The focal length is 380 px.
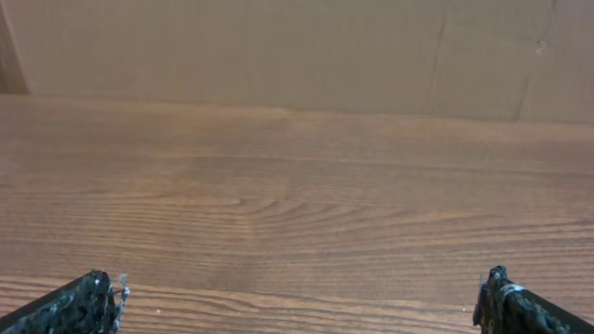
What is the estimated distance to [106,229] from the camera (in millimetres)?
364

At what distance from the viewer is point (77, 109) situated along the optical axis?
604 mm

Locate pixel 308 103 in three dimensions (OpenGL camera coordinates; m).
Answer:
(0.020, 0.104, -0.622)

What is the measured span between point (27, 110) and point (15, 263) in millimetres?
369

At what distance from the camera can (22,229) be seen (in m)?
0.36

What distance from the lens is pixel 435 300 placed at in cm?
30.0

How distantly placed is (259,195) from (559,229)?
1.008 feet

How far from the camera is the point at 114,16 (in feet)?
1.90

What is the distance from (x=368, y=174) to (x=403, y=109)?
0.685ft

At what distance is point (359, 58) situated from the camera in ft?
1.90

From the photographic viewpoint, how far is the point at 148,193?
1.361ft

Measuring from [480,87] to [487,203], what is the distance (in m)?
0.25

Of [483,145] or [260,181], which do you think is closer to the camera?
[260,181]

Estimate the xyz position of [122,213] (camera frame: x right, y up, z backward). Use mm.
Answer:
(-175, -47, -385)

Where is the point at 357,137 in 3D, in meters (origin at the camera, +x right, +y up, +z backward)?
(0.086, 0.041, -0.536)

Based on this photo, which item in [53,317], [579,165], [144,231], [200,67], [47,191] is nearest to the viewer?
[53,317]

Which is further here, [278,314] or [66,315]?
[278,314]

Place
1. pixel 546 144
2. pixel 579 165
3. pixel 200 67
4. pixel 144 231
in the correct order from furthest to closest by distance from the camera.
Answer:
pixel 200 67
pixel 546 144
pixel 579 165
pixel 144 231

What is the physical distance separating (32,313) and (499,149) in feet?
1.81

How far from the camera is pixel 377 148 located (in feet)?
1.67

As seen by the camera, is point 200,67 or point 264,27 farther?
point 200,67

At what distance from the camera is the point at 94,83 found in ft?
2.09
